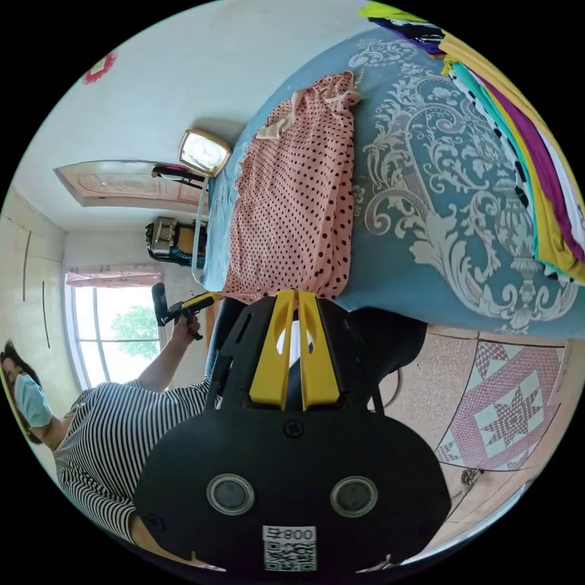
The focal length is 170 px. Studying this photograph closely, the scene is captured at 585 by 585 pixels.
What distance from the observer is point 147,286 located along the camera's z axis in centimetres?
282.2

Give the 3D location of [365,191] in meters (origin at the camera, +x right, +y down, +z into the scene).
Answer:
(0.116, -0.174, 0.236)

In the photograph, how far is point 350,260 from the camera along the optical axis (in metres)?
0.260

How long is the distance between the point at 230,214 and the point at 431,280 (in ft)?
3.136

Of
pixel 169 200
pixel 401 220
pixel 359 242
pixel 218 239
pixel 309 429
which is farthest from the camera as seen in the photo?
pixel 169 200

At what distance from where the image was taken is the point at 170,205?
6.552ft

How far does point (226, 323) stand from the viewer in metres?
0.649

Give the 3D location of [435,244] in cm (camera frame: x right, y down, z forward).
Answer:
(16.9, -6.2, 15.8)

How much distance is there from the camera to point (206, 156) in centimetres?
100.0

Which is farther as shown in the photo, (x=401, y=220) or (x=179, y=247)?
(x=179, y=247)

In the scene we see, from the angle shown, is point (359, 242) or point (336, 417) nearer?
point (336, 417)

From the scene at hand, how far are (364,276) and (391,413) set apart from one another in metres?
0.894

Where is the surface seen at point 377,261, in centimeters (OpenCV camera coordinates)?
(11.9, -5.1, 22.5)

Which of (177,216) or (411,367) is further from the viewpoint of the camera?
(177,216)

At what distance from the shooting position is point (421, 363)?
612 mm

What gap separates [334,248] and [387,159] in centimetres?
18.0

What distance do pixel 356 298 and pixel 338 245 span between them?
0.294ft

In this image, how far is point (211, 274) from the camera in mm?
1068

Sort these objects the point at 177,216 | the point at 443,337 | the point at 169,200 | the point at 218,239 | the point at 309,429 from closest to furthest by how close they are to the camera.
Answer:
1. the point at 309,429
2. the point at 443,337
3. the point at 218,239
4. the point at 169,200
5. the point at 177,216

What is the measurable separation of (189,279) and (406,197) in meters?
4.021

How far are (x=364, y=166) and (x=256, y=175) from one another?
1.644ft

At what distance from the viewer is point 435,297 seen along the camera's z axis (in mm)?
166

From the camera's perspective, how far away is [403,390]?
2.196 ft
